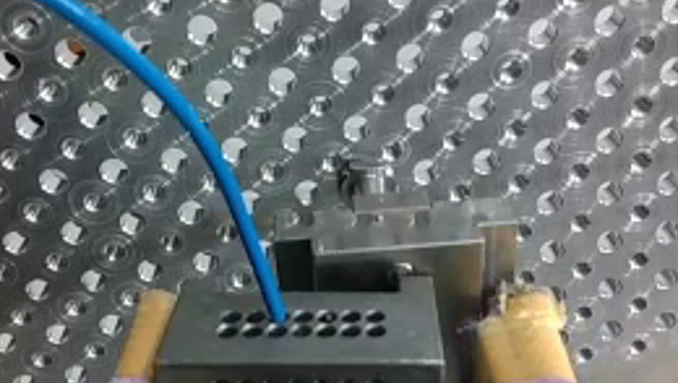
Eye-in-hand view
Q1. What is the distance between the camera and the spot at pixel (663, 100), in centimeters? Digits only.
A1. 25.0

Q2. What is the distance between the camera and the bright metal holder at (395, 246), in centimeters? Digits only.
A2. 12.7

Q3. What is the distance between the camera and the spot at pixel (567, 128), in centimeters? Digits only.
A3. 25.3

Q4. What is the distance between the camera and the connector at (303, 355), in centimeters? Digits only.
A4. 11.1

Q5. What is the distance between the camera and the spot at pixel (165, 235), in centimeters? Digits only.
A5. 26.6

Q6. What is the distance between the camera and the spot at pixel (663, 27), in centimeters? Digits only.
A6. 23.9

